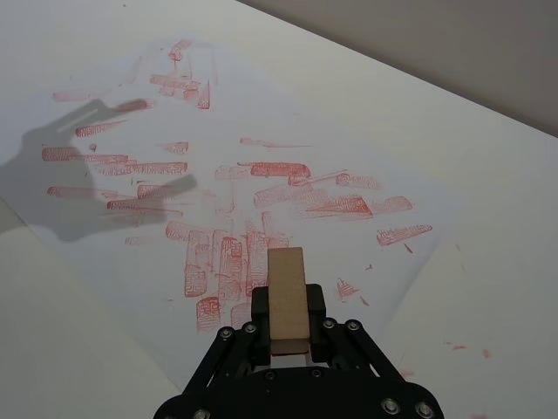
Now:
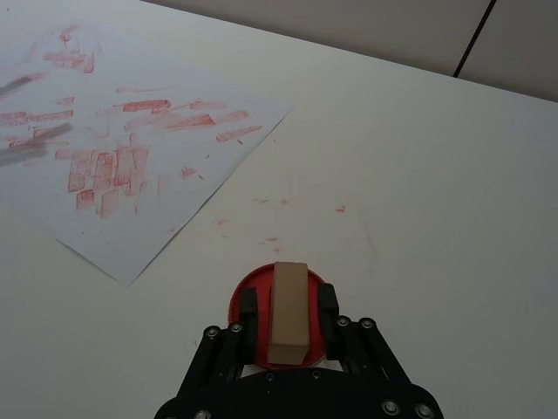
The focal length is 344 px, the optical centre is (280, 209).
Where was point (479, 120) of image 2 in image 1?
out of view
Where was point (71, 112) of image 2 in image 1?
[184, 165]
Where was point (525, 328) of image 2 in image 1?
out of view
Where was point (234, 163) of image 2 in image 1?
[402, 281]
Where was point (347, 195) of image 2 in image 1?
out of view
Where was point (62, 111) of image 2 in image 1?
[173, 162]
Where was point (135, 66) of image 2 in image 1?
[263, 108]
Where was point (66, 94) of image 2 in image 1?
[178, 137]
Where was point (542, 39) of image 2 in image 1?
out of view
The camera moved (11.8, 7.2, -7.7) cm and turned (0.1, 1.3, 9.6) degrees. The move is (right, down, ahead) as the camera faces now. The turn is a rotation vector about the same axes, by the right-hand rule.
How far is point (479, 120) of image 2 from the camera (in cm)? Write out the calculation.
Match in image 1: out of view, so can't triangulate
Estimated depth ≈ 34.0 cm
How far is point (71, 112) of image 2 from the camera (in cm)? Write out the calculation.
Match in image 1: (184, 165)
Lens distortion: small
Corrected for the turn = (184, 165) rotated by (-0.1, -1.3, -9.6) degrees = (170, 183)
Shift in x = 170 − 71 = 99 px
Pixels from centre = 170 − 280 = -110 px
Depth = (focal length × move right − pixels from centre × move ahead) ÷ shift = (344 × 11.8 − (-110) × (-7.7)) ÷ 99 = (4059.2 − 847) ÷ 99 = 3212.2 ÷ 99 = 32.4 cm
